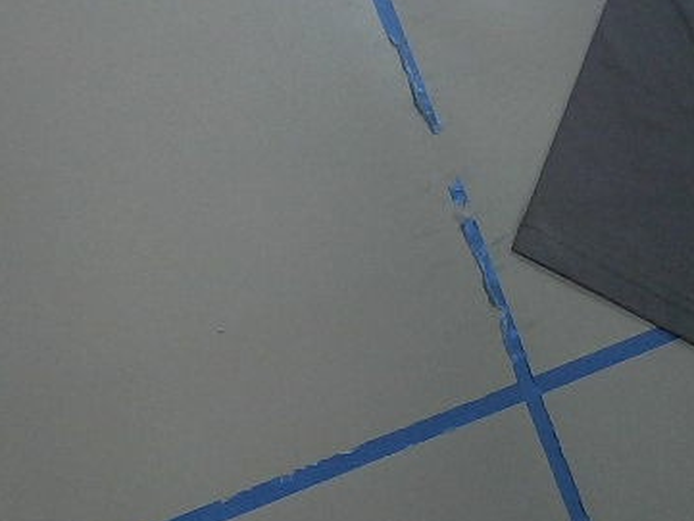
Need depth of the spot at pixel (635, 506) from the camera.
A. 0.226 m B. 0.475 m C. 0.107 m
B. 0.475 m
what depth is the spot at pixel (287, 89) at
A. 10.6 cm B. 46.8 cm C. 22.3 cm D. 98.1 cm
B. 46.8 cm
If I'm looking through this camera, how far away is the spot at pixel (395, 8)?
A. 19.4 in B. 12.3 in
A. 19.4 in
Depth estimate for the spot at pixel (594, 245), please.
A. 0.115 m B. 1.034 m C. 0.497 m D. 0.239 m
C. 0.497 m
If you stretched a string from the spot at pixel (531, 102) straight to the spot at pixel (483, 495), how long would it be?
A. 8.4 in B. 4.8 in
A. 8.4 in
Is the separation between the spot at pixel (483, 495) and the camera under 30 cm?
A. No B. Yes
A. No
